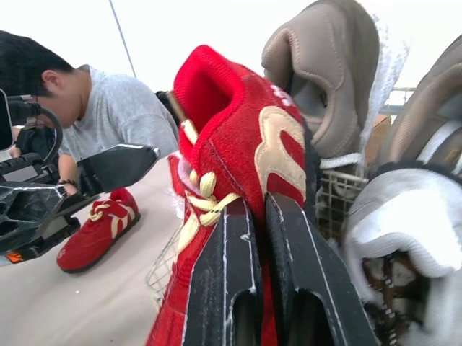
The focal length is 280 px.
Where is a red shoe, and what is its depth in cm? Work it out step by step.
Pixel: (112, 216)
Opposite edges: (85, 221), (111, 246)
Apparent size = √((111 − 85)² + (246 − 221)²) = 36 px
True size ≈ 5.9 cm
Distance = focal length × true size / apparent size = 280 × 5.9 / 36 = 45.9 cm
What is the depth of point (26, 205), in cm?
12.4
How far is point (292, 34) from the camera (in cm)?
17.4
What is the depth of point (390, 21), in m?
0.190
